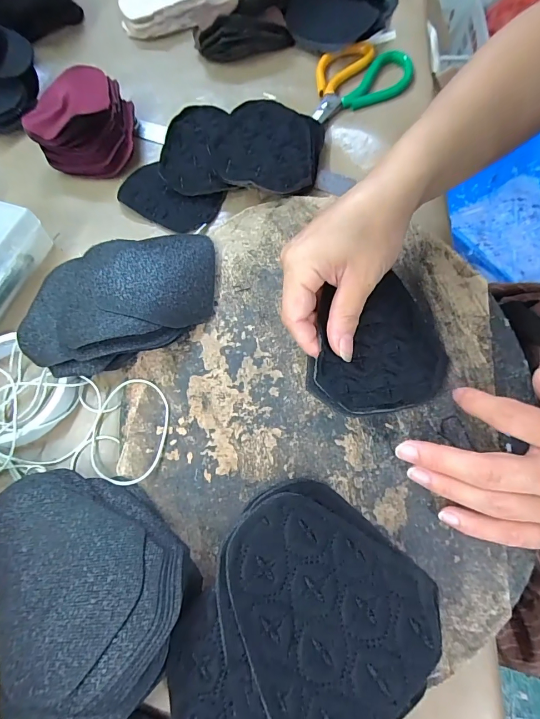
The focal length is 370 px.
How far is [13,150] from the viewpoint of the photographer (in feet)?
1.30

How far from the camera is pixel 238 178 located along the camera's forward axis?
0.34 metres

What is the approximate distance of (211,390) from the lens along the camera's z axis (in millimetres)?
273

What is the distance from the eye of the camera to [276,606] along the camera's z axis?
190mm

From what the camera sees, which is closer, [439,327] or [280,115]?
[439,327]

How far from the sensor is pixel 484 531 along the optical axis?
8.35 inches

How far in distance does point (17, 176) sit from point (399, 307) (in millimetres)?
397

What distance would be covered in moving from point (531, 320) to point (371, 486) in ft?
0.71

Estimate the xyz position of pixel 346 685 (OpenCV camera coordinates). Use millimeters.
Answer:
(36, 153, 176)

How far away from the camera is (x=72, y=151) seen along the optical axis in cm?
36.8

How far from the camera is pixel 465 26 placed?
4.130 ft

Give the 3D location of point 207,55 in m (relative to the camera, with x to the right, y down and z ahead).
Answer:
(-0.074, -0.359, 0.441)

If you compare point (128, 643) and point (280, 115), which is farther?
point (280, 115)

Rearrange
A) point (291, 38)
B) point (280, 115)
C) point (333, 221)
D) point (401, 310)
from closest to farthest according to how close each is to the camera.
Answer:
point (333, 221) < point (401, 310) < point (280, 115) < point (291, 38)

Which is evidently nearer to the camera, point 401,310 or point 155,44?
point 401,310

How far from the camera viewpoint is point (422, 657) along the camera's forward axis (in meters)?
0.18

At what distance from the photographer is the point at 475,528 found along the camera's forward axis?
8.44 inches

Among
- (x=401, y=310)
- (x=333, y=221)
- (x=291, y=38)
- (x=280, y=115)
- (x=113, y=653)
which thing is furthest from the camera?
(x=291, y=38)

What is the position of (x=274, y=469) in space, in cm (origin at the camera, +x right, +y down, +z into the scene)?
(0.3, 7.3, 24.9)

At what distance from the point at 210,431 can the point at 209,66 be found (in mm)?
442

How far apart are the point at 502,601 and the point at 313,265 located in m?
0.22

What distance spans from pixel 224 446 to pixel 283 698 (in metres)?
0.13
